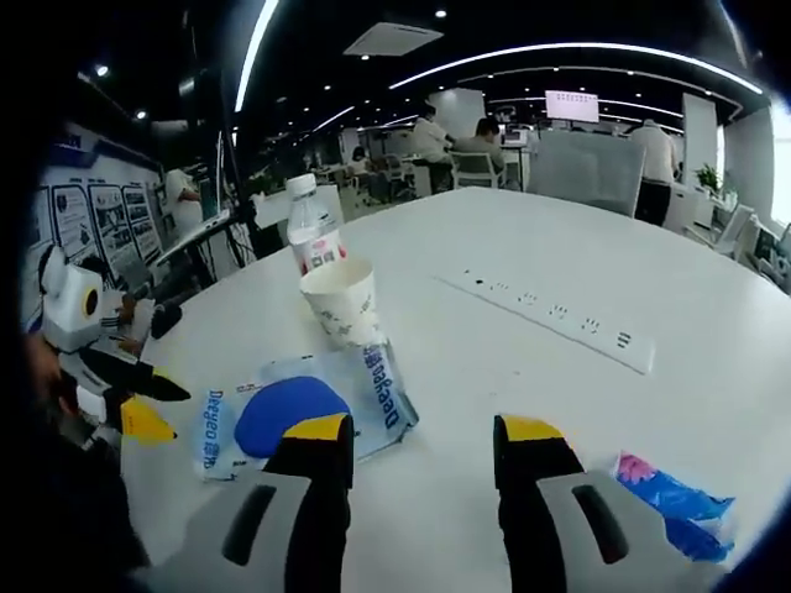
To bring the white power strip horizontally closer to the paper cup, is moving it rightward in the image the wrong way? yes
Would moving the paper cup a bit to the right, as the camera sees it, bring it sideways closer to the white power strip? yes
